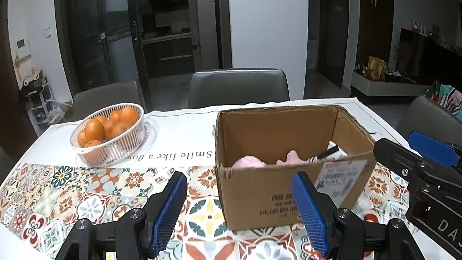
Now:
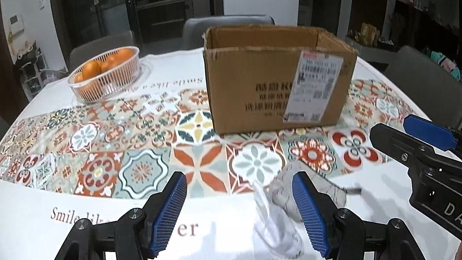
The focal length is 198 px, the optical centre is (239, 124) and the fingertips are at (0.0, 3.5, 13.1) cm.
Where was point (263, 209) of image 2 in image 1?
out of view
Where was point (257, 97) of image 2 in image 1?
[273, 205]
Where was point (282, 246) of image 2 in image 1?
out of view
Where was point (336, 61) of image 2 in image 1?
[359, 164]
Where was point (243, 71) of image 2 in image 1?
[260, 187]
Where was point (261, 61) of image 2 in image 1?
[278, 176]
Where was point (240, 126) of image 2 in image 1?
[254, 225]
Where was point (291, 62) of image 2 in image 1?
[311, 174]
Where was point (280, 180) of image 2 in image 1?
out of view
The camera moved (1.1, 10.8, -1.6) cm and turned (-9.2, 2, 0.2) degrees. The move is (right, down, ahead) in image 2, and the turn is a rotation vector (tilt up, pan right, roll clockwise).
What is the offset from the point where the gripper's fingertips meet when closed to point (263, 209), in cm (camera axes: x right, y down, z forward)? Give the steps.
Same point in image 1: out of view, so can't triangulate
Depth ≈ 22.2 cm
Right of the camera ≈ 2.9 cm
Down from the camera ≈ 10.2 cm
Offset = (right, down, depth) - fingertips = (2.9, 10.2, 22.2) - (0.0, 3.5, 13.1) = (2.9, 6.7, 9.1) cm
Between the fingers? no
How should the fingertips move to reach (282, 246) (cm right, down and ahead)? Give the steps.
Same point in image 1: out of view, so can't triangulate
Depth ≈ 17.5 cm
Right of the camera ≈ 4.5 cm
Down from the camera ≈ 12.8 cm
Offset = (right, down, depth) - fingertips = (4.5, 12.8, 17.5) - (0.0, 3.5, 13.1) = (4.5, 9.3, 4.4) cm
Between the fingers? no
